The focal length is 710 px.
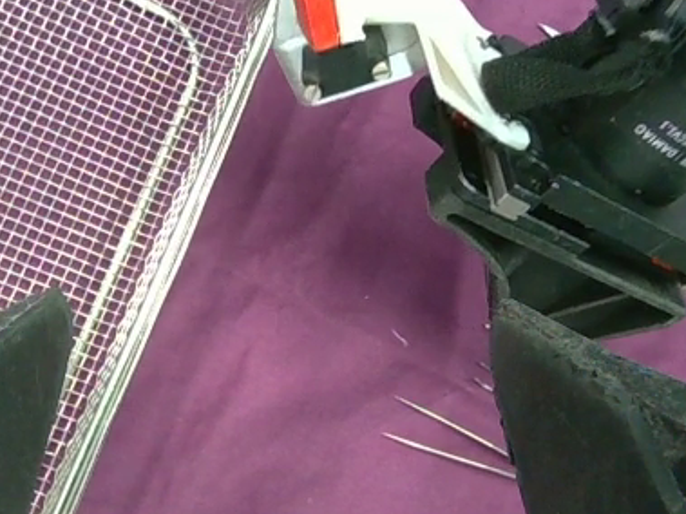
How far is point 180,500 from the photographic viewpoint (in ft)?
0.959

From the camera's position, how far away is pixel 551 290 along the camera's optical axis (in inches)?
10.17

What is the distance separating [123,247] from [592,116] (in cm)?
18.9

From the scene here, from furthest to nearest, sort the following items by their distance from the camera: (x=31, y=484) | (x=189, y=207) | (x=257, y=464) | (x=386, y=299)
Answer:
(x=386, y=299), (x=257, y=464), (x=189, y=207), (x=31, y=484)

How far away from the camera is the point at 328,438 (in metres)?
0.318

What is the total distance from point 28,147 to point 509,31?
0.248m

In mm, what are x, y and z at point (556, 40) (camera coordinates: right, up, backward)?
(61, 62, -207)

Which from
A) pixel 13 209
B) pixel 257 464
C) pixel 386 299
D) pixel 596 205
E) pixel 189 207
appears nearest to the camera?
pixel 596 205

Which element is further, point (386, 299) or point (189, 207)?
point (386, 299)

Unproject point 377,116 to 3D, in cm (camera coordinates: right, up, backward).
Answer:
(1.6, 6.8, -34.3)

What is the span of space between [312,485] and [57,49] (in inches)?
8.63

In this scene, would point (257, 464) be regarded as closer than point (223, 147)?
No

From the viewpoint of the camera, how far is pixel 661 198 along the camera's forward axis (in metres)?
0.218

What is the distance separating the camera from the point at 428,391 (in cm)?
33.8

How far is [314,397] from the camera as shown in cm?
31.7

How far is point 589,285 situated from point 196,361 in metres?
0.158

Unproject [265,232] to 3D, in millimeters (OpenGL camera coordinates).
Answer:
(-35, 11, -316)

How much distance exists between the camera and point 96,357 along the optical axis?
0.285 m

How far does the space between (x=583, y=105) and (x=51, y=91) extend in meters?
0.211

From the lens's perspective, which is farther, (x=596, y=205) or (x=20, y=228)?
(x=20, y=228)

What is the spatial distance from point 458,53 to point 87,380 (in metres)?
0.194

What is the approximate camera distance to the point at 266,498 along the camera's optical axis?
12.03 inches

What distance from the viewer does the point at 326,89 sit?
0.193 metres
